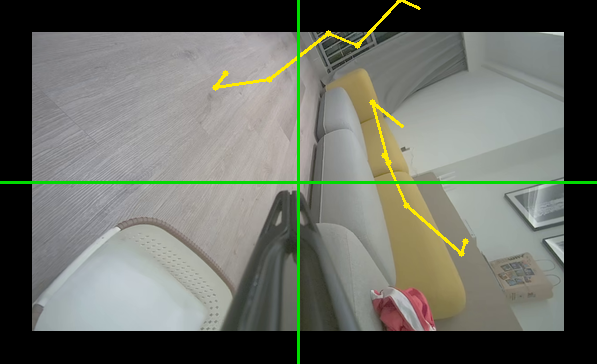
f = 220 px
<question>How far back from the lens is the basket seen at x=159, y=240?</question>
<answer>0.39 metres</answer>
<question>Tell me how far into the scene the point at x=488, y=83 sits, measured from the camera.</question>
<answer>2.74 metres</answer>
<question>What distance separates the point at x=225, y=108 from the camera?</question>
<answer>0.89 metres</answer>
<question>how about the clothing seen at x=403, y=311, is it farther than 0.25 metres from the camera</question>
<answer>yes</answer>
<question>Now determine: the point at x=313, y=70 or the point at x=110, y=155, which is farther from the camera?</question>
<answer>the point at x=313, y=70</answer>
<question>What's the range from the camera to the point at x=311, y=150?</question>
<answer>1.77 metres</answer>
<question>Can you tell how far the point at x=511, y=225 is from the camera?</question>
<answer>1.69 metres</answer>
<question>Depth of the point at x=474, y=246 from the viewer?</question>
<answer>1.46 metres</answer>
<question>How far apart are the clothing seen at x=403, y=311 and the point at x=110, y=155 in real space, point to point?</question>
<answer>0.76 metres</answer>
